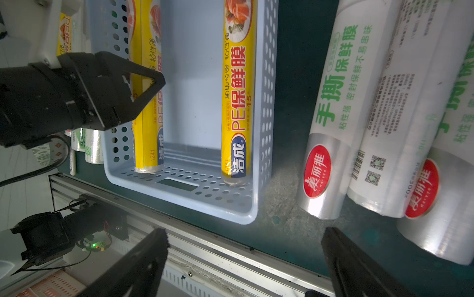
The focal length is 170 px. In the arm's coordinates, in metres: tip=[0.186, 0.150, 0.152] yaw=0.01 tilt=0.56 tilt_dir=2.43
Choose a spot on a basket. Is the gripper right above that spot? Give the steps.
Basket: pixel (193, 188)
Where the gripper would land: (286, 175)
Offset right in the picture ≈ -0.110 m
Offset up in the picture ≈ -0.015 m
Picture right, in the arm's axes = (cos(yaw), sin(yaw)) = (cos(0.01), sin(0.01)) = (1.000, 0.010)
Picture up, in the arm's axes = (-sin(yaw), cos(yaw)) = (-0.010, 1.000)
Move = offset right · picture right + offset up · picture up = -0.110 · (1.000, 0.010) + (-0.015) · (-0.010, 1.000) = (-0.110, -0.016) m
New position = tip + move = (0.186, 0.150) + (-0.110, -0.016) = (0.076, 0.134) m
Distance to move = √((-0.110)² + (-0.016)²) = 0.111 m
Lined up (within 0.02 m)? 0.111 ≥ 0.02, so no
